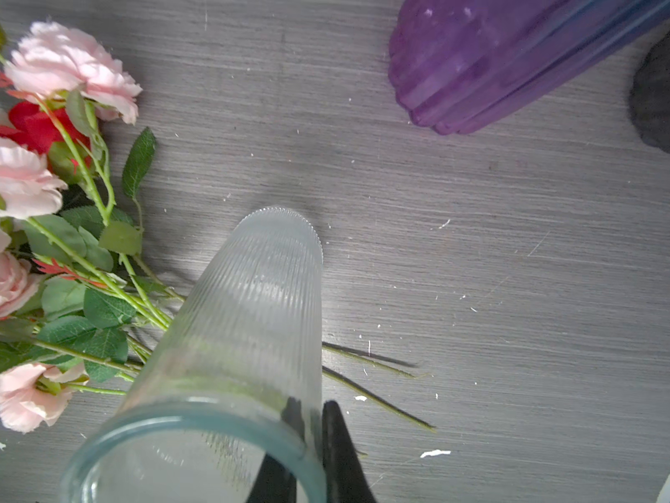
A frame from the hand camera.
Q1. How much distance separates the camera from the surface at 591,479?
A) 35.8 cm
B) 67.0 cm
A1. A

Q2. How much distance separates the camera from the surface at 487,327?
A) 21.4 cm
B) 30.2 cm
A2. B

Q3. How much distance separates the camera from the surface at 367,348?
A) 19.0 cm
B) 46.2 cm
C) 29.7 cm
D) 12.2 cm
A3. C

